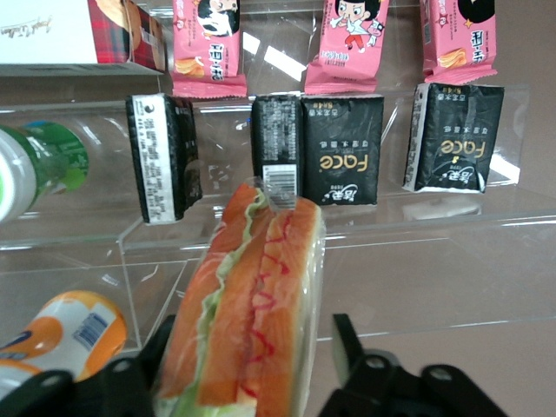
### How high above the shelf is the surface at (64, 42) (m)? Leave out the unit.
0.105

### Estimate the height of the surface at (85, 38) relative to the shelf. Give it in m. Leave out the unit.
0.105

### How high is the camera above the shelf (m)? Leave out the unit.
0.331

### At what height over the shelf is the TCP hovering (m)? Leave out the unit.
0.193

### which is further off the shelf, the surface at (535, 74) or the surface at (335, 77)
surface at (335, 77)

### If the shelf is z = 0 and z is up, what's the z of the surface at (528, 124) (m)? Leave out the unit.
0.000

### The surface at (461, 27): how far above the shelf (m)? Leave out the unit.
0.064

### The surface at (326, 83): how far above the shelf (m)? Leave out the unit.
0.046

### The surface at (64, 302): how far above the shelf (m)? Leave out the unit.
0.154

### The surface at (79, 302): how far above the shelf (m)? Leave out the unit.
0.153

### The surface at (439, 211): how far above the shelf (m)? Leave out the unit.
0.106

